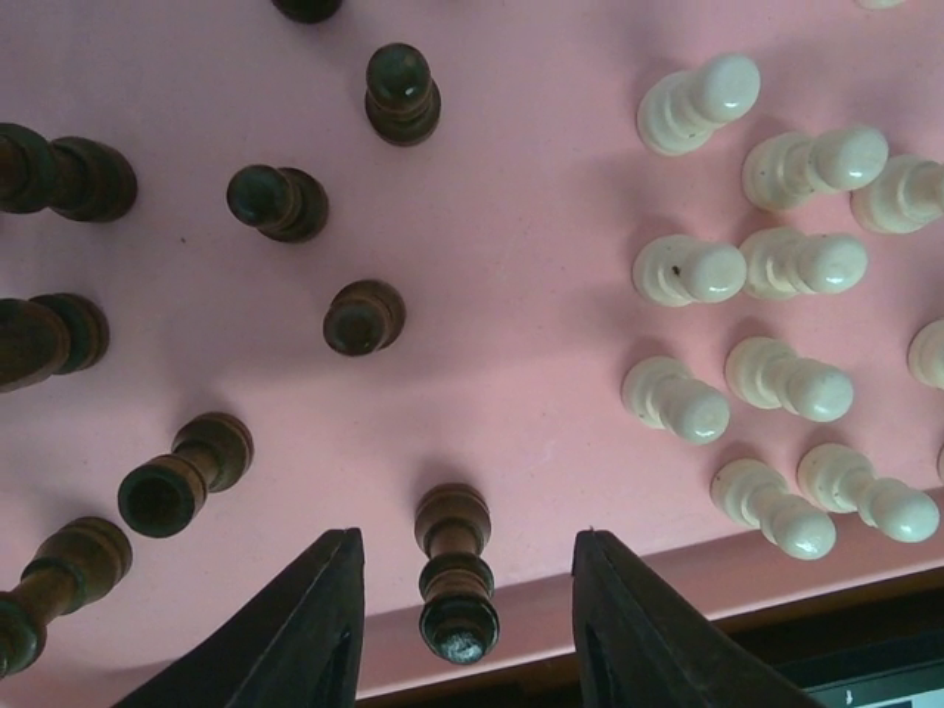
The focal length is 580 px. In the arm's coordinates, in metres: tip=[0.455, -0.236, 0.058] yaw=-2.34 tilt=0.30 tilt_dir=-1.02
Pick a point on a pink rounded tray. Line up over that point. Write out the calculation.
Pink rounded tray: pixel (502, 384)
Spot straight below the gripper: (466, 539)
Gap right in the image ~ 0.010 m
Gap up in the image ~ 0.022 m
Image right, in the arm's axes = (cos(yaw), sin(yaw)) = (cos(-2.34), sin(-2.34)) = (-0.696, -0.718)
Image up, in the arm's axes = (-sin(yaw), cos(yaw)) = (0.718, -0.696)
Move = gap right * image right + gap up * image up = 0.010 * (-0.696, -0.718) + 0.022 * (0.718, -0.696) = (0.009, -0.022) m
Target = tip + move = (0.455, -0.236) + (0.009, -0.022) = (0.464, -0.258) m
Distance to move = sqrt(0.009**2 + (-0.022)**2) = 0.024 m
Lined up to begin with (within 0.02 m)? 0.024 >= 0.02, so no
